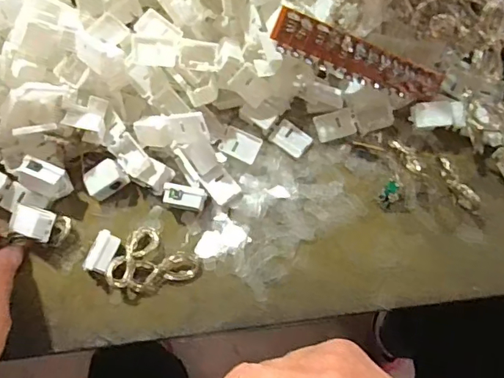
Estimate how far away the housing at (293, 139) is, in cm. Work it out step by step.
Edges: (275, 128), (306, 151)
True size ≈ 2.8 cm
Size in the image = √((306 - 275)² + (151 - 128)²) = 39 px
Focal length ≈ 490 px
Depth = focal length × true size / size in the image = 490 × 2.8 / 39 = 35.2 cm
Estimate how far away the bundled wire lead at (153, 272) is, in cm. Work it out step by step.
Edges: (131, 234), (197, 278)
True size ≈ 5.1 cm
Size in the image = √((197 - 131)² + (278 - 234)²) = 79 px
Depth = focal length × true size / size in the image = 490 × 5.1 / 79 = 31.6 cm
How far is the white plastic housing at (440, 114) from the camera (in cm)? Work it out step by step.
Edges: (410, 114), (465, 114)
True size ≈ 3.8 cm
Size in the image = 465 - 410 = 55 px
Depth = focal length × true size / size in the image = 490 × 3.8 / 55 = 33.9 cm
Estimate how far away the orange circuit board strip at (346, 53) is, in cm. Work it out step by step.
Edges: (273, 23), (437, 95)
True size ≈ 11.9 cm
Size in the image = √((437 - 273)² + (95 - 23)²) = 179 px
Depth = focal length × true size / size in the image = 490 × 11.9 / 179 = 32.6 cm
